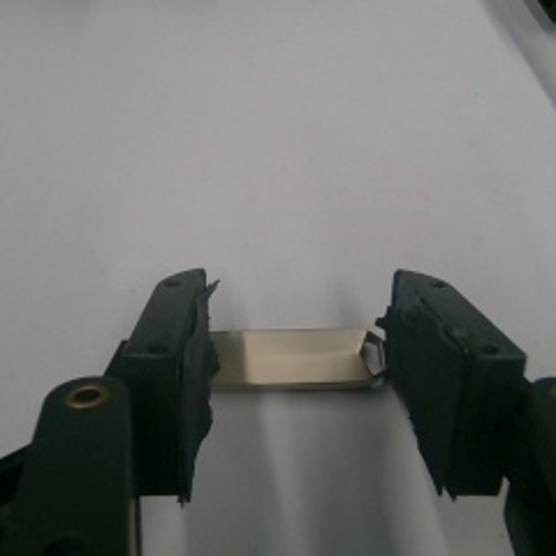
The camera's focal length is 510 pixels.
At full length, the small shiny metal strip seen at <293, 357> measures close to 3.0 cm.
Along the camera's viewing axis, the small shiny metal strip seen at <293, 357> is 9.2 cm out.
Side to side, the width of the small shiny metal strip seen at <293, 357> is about 1.1 cm.
